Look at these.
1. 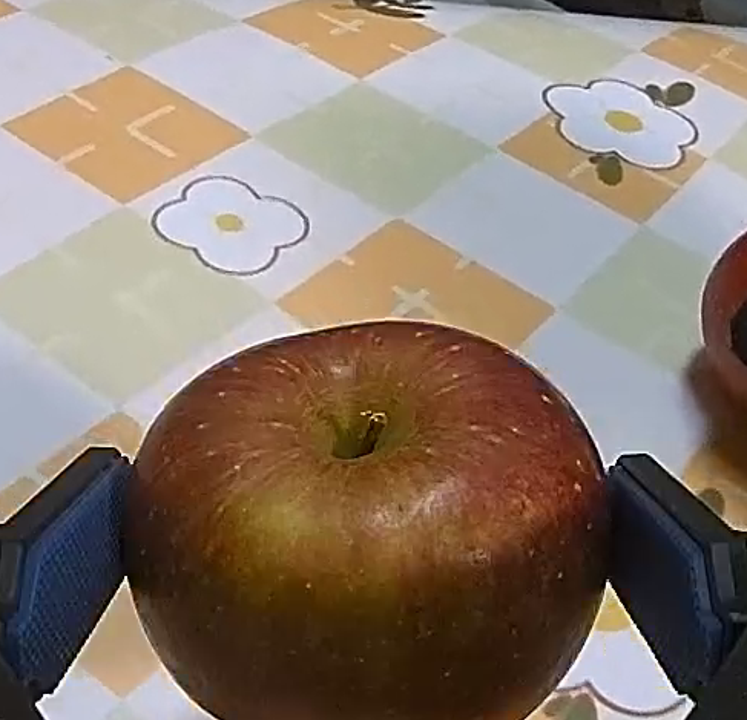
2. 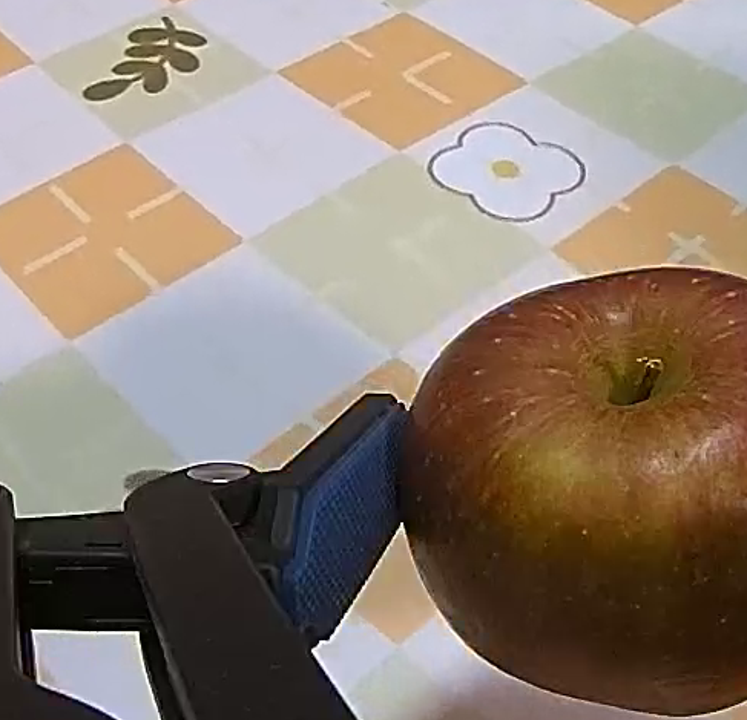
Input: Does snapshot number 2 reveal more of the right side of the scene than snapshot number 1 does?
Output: no
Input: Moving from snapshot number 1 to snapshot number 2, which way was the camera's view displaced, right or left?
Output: left
